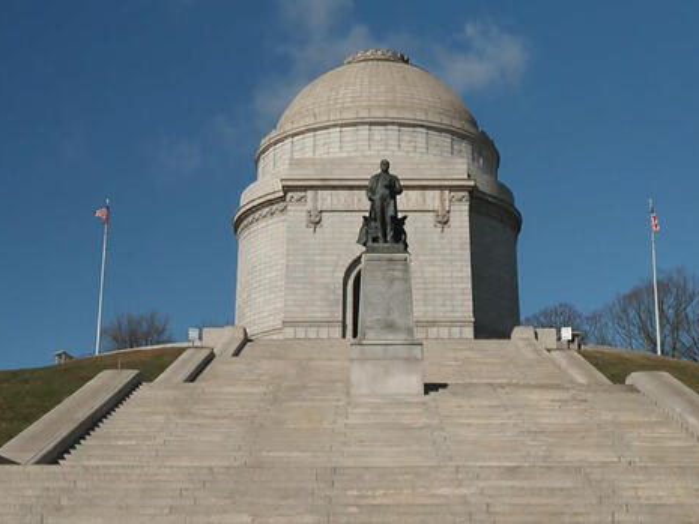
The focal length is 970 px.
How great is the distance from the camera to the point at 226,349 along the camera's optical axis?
98.9ft

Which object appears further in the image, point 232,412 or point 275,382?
point 275,382

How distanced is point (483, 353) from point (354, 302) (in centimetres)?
1152

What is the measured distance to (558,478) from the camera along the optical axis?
46.0 feet

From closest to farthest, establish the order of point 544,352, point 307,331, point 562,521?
1. point 562,521
2. point 544,352
3. point 307,331

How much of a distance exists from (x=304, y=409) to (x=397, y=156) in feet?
81.5

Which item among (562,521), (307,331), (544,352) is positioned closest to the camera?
(562,521)

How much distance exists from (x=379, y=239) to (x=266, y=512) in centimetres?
1019

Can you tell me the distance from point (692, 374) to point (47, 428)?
64.4ft

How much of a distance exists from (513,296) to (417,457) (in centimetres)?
2979

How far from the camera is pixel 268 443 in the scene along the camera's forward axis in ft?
57.0

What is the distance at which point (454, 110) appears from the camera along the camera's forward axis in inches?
1876

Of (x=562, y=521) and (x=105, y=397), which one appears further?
(x=105, y=397)

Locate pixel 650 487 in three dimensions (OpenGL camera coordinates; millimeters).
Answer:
(4317, -3239, -13827)

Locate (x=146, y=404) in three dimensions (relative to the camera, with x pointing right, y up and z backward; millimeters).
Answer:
(-4230, -2980, -20519)

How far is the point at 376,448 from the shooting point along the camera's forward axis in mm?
17073

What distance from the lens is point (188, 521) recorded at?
12.8m

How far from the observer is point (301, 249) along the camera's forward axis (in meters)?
39.9

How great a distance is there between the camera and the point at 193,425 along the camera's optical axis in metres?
18.6

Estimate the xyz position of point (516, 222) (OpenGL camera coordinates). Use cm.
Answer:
(810, 190, -4702)

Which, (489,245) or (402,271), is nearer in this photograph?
(402,271)

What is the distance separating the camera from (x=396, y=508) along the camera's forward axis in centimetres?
1313

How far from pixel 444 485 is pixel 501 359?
14.6 metres
